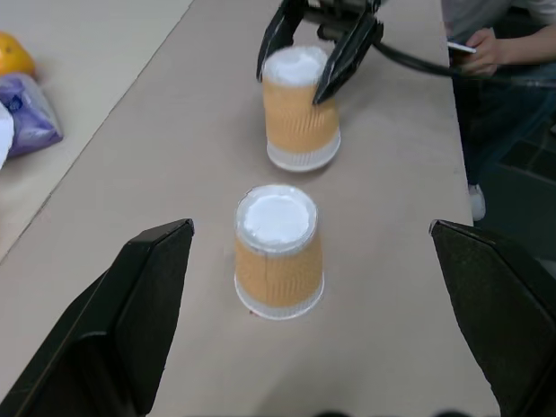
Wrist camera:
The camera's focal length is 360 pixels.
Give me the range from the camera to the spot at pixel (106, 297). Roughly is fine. About 6 centimetres
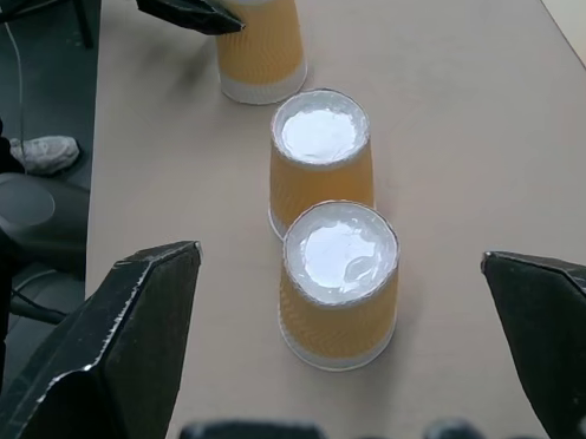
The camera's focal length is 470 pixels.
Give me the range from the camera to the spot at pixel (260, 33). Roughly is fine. About 32 centimetres
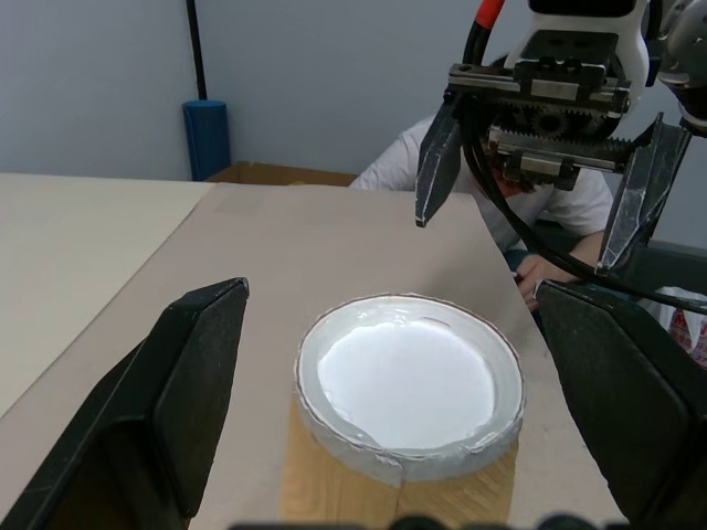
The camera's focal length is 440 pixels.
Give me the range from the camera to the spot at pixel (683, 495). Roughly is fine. About 6 centimetres
